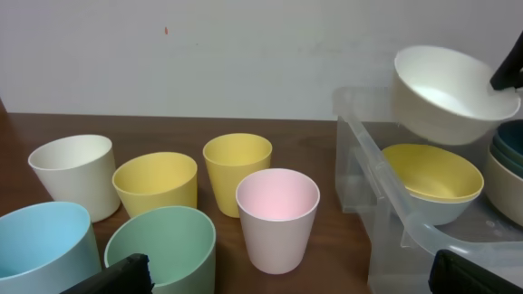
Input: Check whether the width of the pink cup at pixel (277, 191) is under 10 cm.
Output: Yep.
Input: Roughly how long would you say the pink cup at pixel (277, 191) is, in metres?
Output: 0.099 m.
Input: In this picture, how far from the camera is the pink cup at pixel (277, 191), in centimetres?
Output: 30.3 cm.
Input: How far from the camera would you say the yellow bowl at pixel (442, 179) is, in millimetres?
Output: 375 mm.
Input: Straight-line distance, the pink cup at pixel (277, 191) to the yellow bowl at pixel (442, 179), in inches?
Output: 8.7 in.
